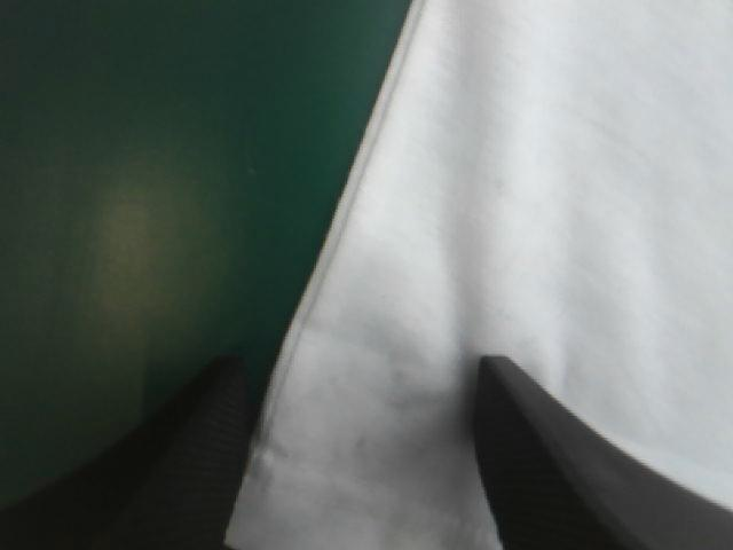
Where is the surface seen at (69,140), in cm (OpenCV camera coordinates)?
(-5.7, -2.1, 11.1)

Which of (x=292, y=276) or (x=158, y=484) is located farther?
(x=292, y=276)

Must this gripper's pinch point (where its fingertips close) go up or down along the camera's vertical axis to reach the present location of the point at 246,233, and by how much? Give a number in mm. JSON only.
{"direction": "up", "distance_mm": 34}

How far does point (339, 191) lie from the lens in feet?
0.382

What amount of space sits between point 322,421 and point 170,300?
0.041 m

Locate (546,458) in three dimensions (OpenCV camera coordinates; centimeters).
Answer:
(2.6, 3.0, 8.2)

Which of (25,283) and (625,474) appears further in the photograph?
(25,283)

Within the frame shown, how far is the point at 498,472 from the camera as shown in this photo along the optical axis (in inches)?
4.11

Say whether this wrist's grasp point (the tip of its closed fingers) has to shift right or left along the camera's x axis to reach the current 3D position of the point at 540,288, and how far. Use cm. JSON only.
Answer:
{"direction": "right", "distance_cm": 3.6}

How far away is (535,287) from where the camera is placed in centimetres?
12.1

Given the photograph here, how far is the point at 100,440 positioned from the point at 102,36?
82 millimetres

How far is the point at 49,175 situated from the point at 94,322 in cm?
3.0

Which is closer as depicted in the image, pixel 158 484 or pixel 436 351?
pixel 158 484

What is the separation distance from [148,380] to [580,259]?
9.4cm

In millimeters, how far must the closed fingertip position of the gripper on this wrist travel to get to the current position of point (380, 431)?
10

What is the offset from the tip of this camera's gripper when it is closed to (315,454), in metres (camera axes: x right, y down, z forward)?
(-0.012, 0.014, 0.005)

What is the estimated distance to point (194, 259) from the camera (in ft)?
0.375

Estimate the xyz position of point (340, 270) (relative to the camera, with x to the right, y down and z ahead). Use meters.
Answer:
(-0.004, 0.005, 0.118)

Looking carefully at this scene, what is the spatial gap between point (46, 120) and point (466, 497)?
117 mm

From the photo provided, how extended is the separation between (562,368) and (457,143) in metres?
0.054

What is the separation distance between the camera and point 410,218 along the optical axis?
0.118 metres

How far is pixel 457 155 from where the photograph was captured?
0.386ft

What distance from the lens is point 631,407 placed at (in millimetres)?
126

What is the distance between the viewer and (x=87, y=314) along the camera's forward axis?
0.115 m

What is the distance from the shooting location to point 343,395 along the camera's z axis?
123 millimetres
